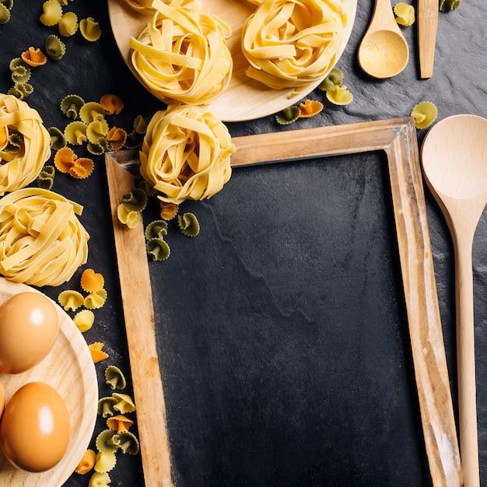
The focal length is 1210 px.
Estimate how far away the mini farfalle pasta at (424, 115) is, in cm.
86.6
